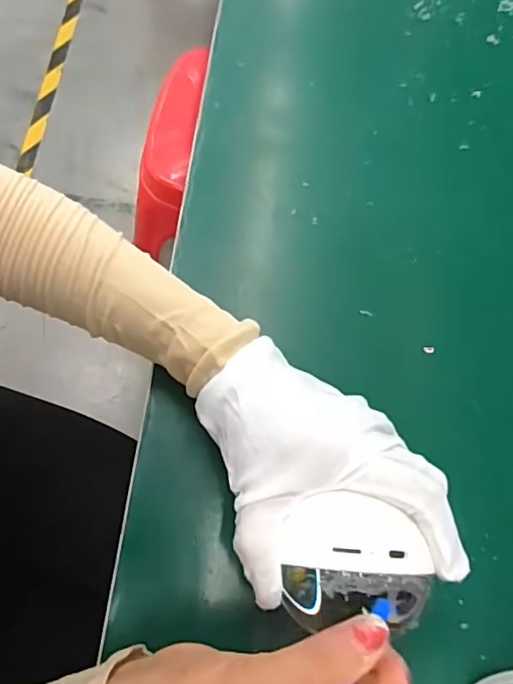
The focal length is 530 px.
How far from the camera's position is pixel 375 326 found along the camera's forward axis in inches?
14.37

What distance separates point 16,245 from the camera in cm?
29.1

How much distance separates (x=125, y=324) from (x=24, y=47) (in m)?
1.488

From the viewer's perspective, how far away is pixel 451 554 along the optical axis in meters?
0.247

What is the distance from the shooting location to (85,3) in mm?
1486

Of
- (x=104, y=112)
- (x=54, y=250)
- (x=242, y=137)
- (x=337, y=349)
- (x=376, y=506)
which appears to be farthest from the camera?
(x=104, y=112)

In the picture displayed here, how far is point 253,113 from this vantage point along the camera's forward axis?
41.4 cm

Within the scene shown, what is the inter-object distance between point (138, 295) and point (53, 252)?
0.187 ft

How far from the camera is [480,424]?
0.358 metres

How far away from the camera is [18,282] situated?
0.299 metres

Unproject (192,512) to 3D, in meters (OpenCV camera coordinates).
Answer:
(-0.040, 0.102, 0.310)

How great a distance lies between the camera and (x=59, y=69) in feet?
4.514

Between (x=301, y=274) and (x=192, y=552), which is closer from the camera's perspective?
(x=192, y=552)

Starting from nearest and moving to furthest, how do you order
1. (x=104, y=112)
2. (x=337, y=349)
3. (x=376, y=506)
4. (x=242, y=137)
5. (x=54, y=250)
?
(x=376, y=506), (x=54, y=250), (x=337, y=349), (x=242, y=137), (x=104, y=112)

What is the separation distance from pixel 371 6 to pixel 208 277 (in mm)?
292

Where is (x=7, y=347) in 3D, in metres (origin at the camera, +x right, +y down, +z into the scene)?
(-0.554, 0.014, 1.109)

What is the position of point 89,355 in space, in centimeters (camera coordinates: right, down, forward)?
(-37.5, 3.2, 113.9)

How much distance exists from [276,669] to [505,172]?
381mm

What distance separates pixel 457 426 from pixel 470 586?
0.093 meters

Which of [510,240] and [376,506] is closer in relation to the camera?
[376,506]

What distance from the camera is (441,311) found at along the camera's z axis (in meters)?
0.376

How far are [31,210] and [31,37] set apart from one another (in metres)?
1.436

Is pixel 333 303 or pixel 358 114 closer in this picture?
pixel 333 303
